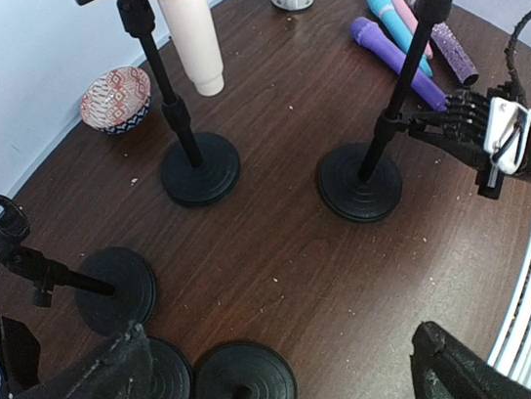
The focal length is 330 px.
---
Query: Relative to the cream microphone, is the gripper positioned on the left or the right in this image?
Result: right
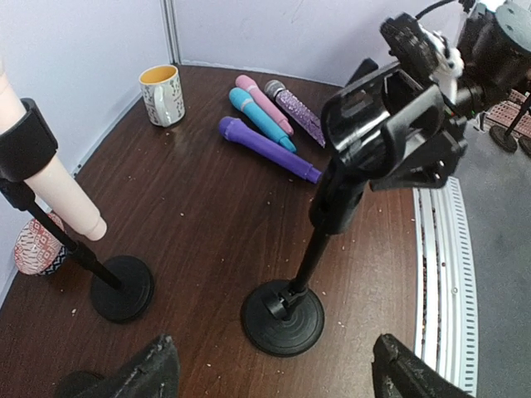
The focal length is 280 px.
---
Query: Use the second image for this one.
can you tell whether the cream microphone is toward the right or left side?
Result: left
